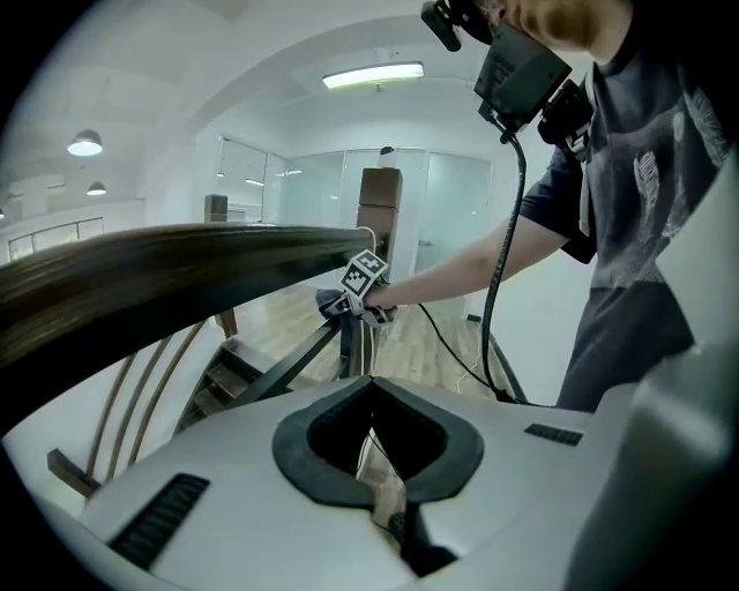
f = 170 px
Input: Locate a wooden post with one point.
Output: (379, 215)
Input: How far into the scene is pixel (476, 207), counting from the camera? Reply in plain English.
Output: The camera depth at pixel (476, 207) is 1.95 metres.
